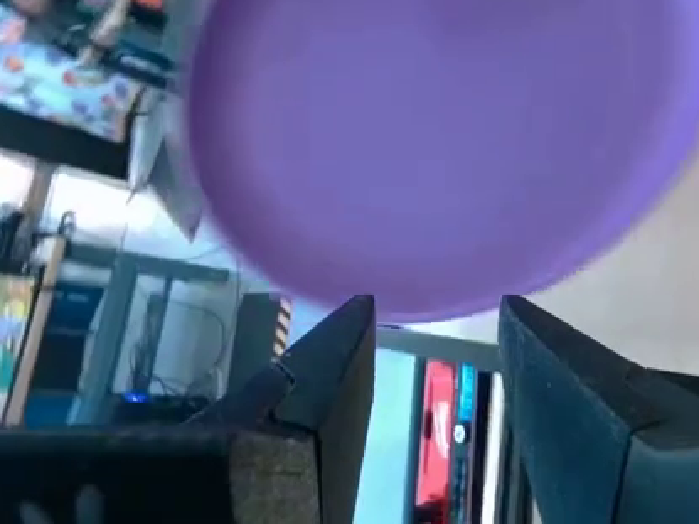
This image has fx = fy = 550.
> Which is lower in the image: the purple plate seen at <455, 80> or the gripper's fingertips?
the gripper's fingertips
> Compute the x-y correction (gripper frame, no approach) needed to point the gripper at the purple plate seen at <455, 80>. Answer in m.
0.012 m to the right, 0.037 m up
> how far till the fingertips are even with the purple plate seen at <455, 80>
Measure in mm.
111 mm
